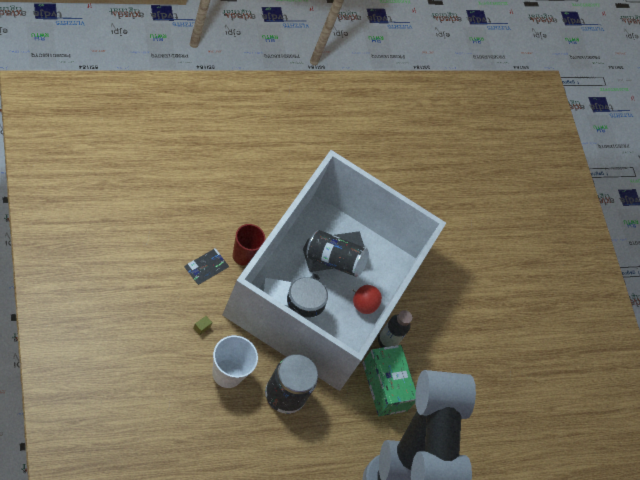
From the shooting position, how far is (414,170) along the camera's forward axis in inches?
116.18

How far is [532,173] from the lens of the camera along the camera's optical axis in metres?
3.034

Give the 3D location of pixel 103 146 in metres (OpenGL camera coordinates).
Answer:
(-0.487, 0.210, -2.771)

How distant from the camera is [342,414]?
2.605 meters

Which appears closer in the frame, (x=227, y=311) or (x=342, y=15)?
(x=227, y=311)

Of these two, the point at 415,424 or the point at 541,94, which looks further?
the point at 541,94

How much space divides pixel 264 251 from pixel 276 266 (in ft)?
0.608

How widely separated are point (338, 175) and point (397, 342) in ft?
1.296

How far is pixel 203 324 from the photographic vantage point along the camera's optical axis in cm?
259.6

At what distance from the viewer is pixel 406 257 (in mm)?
2826

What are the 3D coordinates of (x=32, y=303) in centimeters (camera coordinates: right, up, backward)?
(-59.6, -13.2, -255.2)

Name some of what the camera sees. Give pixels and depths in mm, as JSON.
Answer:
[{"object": "bottle", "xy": [395, 329], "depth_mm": 2624}, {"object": "jar", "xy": [291, 383], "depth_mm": 2477}]

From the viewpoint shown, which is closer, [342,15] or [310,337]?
[310,337]

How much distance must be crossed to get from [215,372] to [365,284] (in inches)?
17.05

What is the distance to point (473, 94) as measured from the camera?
10.194 ft

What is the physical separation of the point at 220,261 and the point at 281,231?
6.53 inches

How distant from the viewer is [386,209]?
9.019 feet

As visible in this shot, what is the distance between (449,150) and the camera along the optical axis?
9.859ft
